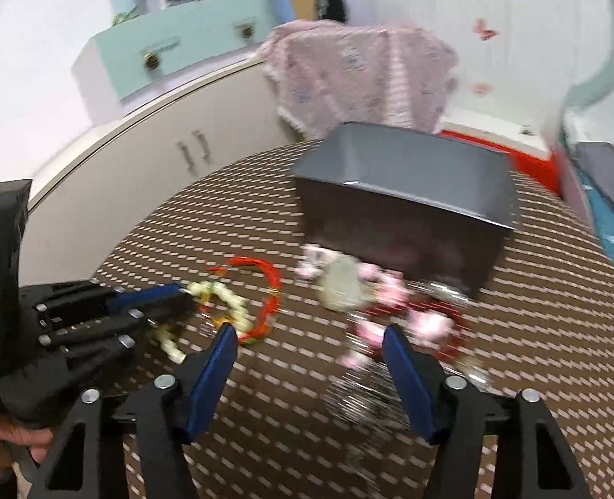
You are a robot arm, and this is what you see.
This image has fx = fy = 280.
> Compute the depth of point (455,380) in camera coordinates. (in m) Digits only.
0.071
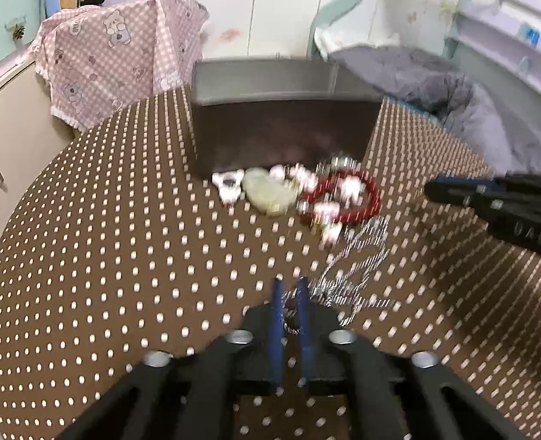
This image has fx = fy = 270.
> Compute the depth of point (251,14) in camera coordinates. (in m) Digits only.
1.200
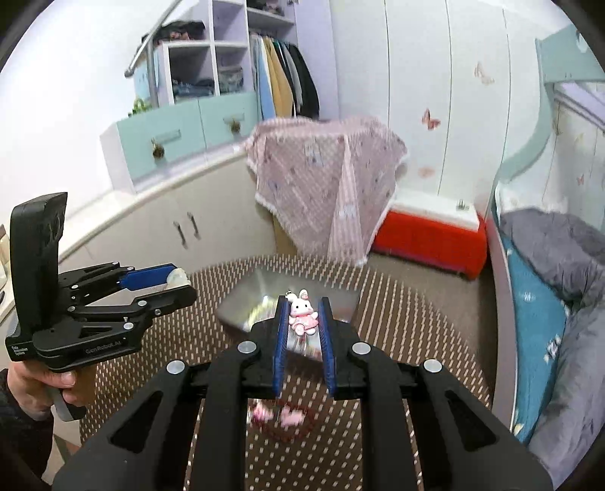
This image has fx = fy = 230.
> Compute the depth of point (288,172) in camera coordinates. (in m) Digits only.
1.019
